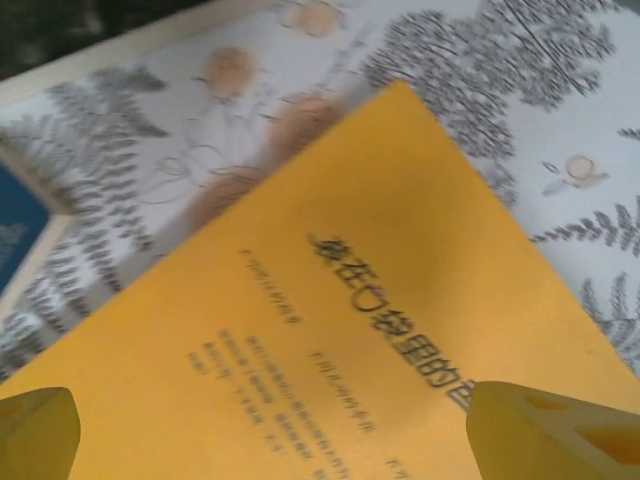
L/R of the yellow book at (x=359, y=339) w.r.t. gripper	Right
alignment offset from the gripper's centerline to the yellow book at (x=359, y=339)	Right: 29 millimetres; down: 22 millimetres
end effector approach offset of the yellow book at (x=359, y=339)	49 millimetres
